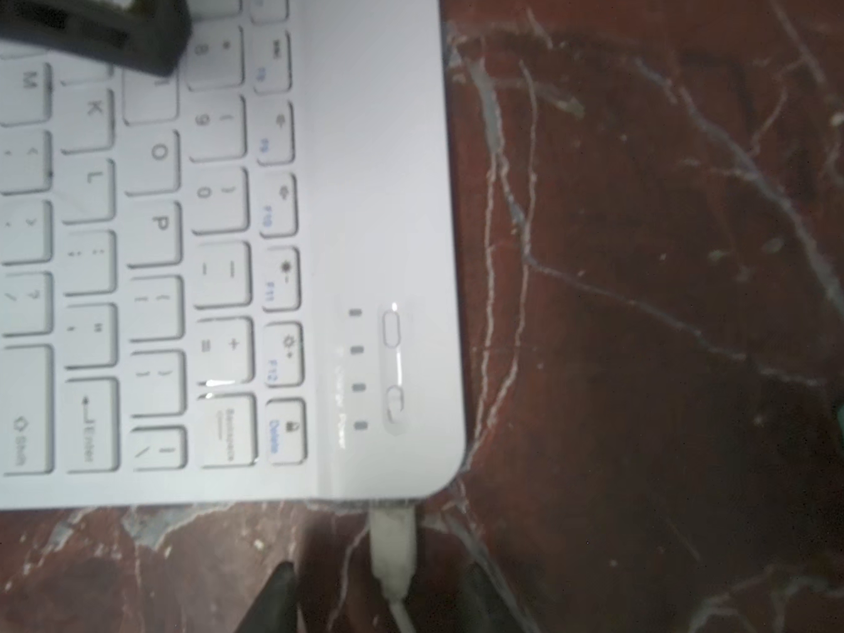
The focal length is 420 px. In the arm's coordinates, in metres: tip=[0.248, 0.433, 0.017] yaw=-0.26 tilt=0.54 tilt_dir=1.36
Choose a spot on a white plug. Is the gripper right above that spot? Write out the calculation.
White plug: pixel (393, 537)
Going straight down, the gripper lands at: (377, 578)
Offset right in the image ≈ 0.004 m
Offset up in the image ≈ 0.009 m
Image right, in the arm's axes = (cos(yaw), sin(yaw)) = (cos(-0.26), sin(-0.26)) = (0.966, -0.257)
Image up, in the arm's axes = (-sin(yaw), cos(yaw)) = (0.257, 0.966)
Move = offset right × image right + offset up × image up = 0.004 × (0.966, -0.257) + 0.009 × (0.257, 0.966) = (0.006, 0.008) m
New position = tip + move = (0.248, 0.433) + (0.006, 0.008) = (0.254, 0.441) m
Length of the move = √(0.006² + 0.008²) = 0.010 m
Lined up (within 0.02 m)? 0.010 < 0.02, so yes
